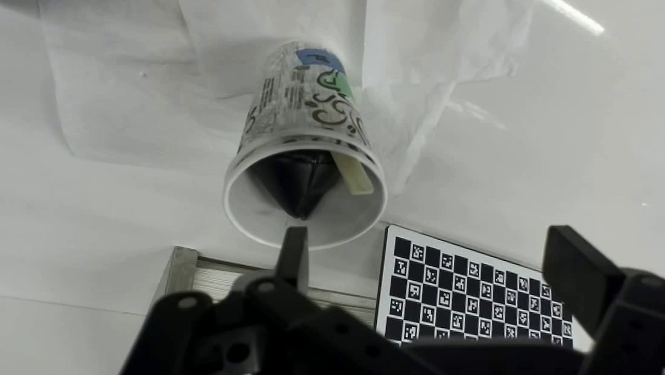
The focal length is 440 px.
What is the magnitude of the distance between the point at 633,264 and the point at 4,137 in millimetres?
702

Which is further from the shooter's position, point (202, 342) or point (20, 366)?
point (20, 366)

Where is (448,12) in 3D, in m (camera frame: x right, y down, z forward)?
(0.078, -0.118, 0.295)

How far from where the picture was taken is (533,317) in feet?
1.715

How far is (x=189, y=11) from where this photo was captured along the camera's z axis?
283mm

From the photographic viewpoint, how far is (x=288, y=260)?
0.131m

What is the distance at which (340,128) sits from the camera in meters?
0.230

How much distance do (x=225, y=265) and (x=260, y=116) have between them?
0.948ft

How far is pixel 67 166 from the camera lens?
0.380 m

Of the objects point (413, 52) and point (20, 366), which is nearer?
point (413, 52)

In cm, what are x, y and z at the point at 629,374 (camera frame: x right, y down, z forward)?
(5.1, 3.2, 7.5)

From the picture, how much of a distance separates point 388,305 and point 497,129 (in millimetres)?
196

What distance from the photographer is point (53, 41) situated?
29.4 centimetres

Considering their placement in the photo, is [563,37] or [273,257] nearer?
[563,37]

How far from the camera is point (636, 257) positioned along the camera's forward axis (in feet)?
1.836

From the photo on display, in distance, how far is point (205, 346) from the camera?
0.350ft
